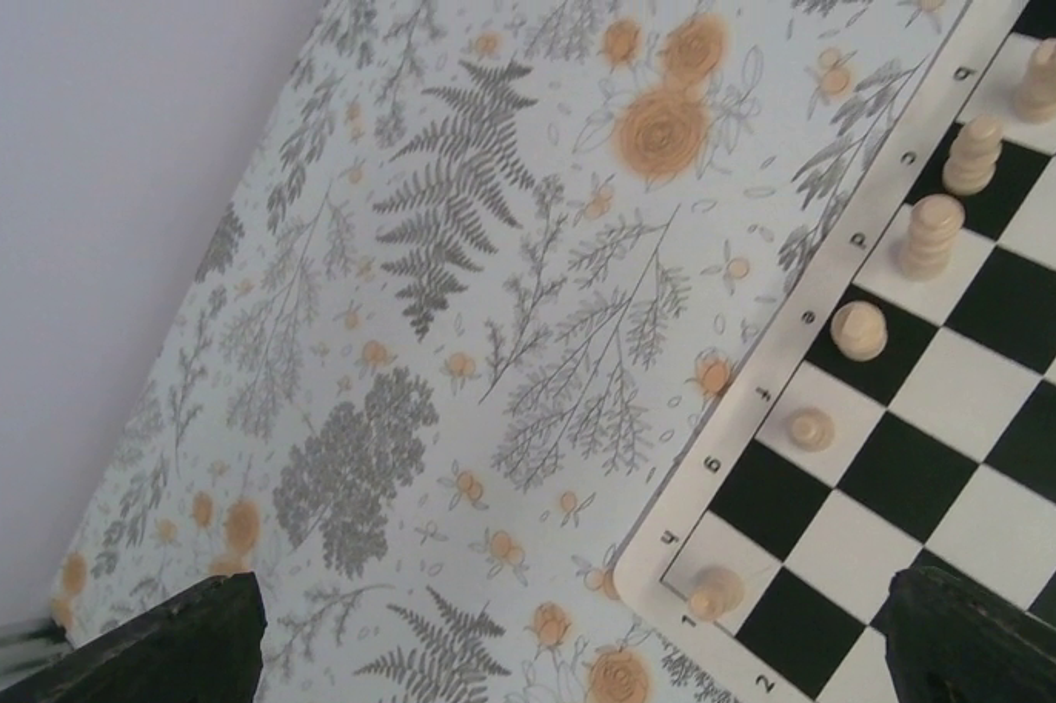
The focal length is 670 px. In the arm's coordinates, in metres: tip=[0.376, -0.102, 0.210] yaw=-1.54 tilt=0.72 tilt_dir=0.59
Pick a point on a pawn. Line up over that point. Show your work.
Pawn: pixel (856, 329)
Going straight down, the gripper lands at: (780, 518)
Offset right in the picture ≈ 0.036 m
Offset up in the picture ≈ 0.065 m
Picture right, in the arm's axes = (cos(yaw), sin(yaw)) = (cos(-1.54), sin(-1.54)) = (0.031, -1.000)
Picture up, in the arm's axes = (-sin(yaw), cos(yaw)) = (1.000, 0.031)
Move = offset right × picture right + offset up × picture up = 0.036 × (0.031, -1.000) + 0.065 × (1.000, 0.031) = (0.066, -0.034) m
New position = tip + move = (0.376, -0.102) + (0.066, -0.034) = (0.442, -0.136) m
Distance to move = √(0.066² + (-0.034)²) = 0.074 m
Lined up before moving (within 0.02 m)? 0.074 ≥ 0.02, so no
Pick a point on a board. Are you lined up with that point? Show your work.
Board: pixel (1010, 469)
Going straight down, the gripper lands at: (780, 518)
Offset right in the picture ≈ 0.082 m
Offset up in the picture ≈ 0.018 m
Picture right, in the arm's axes = (cos(yaw), sin(yaw)) = (cos(-1.54), sin(-1.54)) = (0.031, -1.000)
Picture up, in the arm's axes = (-sin(yaw), cos(yaw)) = (1.000, 0.031)
Move = offset right × picture right + offset up × picture up = 0.082 × (0.031, -1.000) + 0.018 × (1.000, 0.031) = (0.021, -0.081) m
New position = tip + move = (0.376, -0.102) + (0.021, -0.081) = (0.397, -0.183) m
Distance to move = √(0.021² + (-0.081)²) = 0.084 m
Lined up (within 0.02 m)? 0.084 ≥ 0.02, so no
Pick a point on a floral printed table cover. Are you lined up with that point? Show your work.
Floral printed table cover: pixel (553, 176)
Going straight down, the gripper lands at: (780, 518)
Offset right in the picture ≈ -0.101 m
Offset up in the picture ≈ 0.169 m
Picture right, in the arm's axes = (cos(yaw), sin(yaw)) = (cos(-1.54), sin(-1.54)) = (0.031, -1.000)
Picture up, in the arm's axes = (-sin(yaw), cos(yaw)) = (1.000, 0.031)
Move = offset right × picture right + offset up × picture up = -0.101 × (0.031, -1.000) + 0.169 × (1.000, 0.031) = (0.166, 0.106) m
New position = tip + move = (0.376, -0.102) + (0.166, 0.106) = (0.542, 0.004) m
Distance to move = √(0.166² + 0.106²) = 0.197 m
Lined up (within 0.02 m)? 0.197 ≥ 0.02, so no
